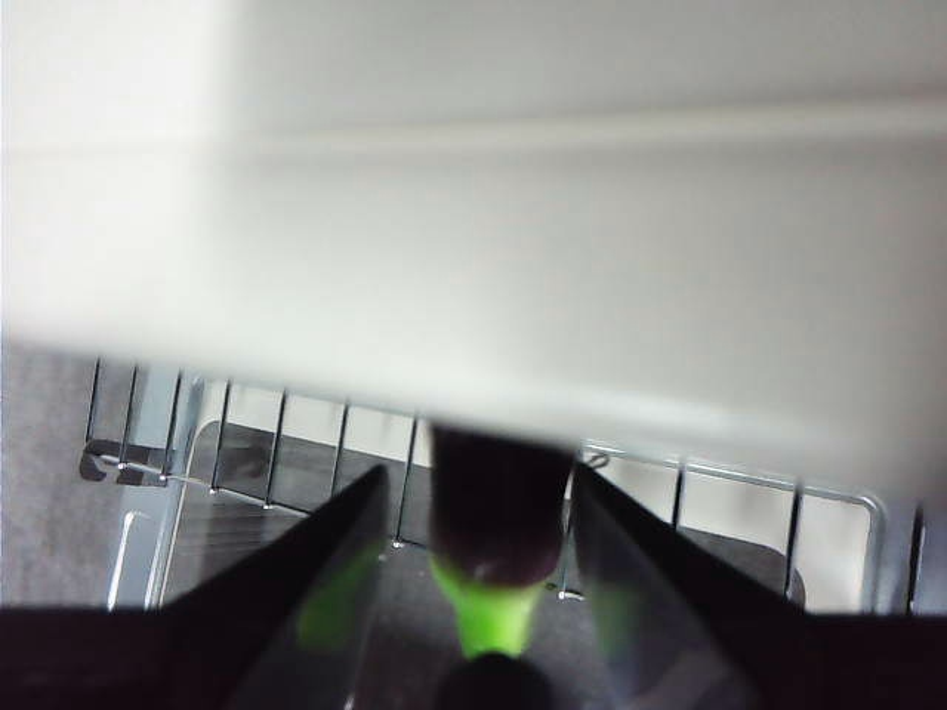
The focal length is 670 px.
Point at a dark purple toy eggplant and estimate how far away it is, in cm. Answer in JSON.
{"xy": [496, 511], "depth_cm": 14.0}
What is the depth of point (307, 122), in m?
0.07
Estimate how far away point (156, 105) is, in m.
0.08
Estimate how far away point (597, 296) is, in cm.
10.4
